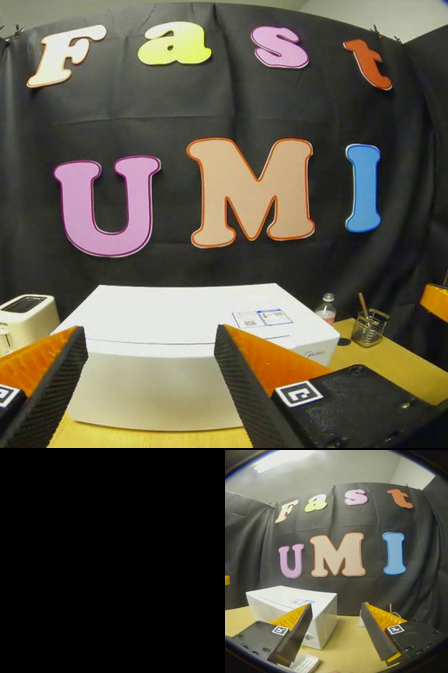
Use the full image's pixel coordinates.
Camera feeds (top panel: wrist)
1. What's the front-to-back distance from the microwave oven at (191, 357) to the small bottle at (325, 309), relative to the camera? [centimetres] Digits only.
34.9
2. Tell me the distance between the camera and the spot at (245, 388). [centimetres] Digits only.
9.3
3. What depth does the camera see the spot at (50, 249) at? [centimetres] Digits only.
62.4
